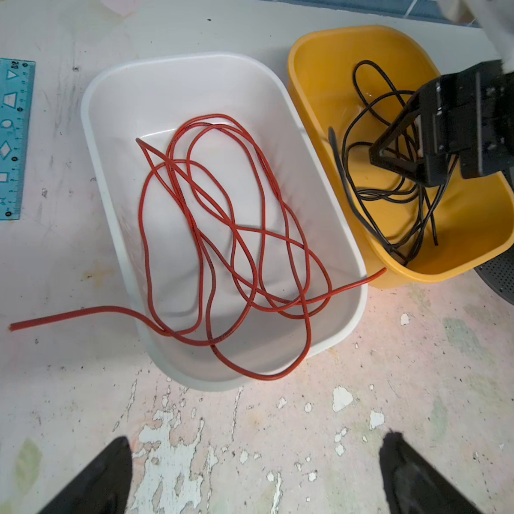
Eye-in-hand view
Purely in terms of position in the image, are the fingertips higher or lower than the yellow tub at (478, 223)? The fingertips are lower in the image.
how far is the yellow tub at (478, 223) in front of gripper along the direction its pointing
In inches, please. Looks like 8.4 in.
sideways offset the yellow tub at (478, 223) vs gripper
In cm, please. It's 22.4 cm right.
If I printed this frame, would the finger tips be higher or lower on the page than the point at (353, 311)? The finger tips are lower in the frame.
